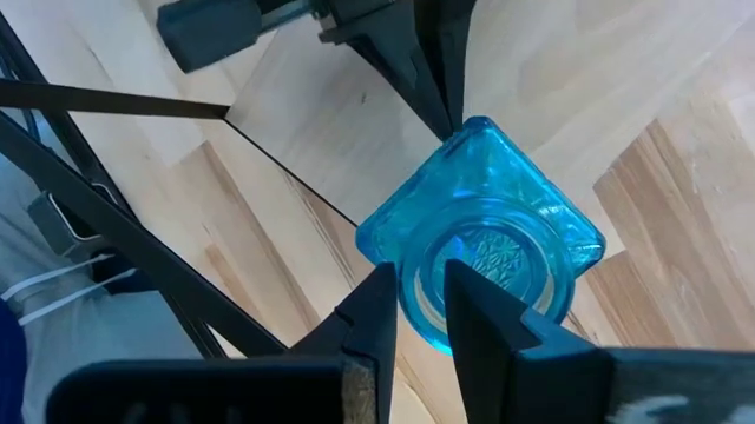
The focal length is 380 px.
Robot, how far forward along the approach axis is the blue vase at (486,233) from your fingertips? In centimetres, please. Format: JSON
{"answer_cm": 2.2}
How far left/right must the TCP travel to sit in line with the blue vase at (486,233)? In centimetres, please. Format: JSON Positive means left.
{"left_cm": -2.3}
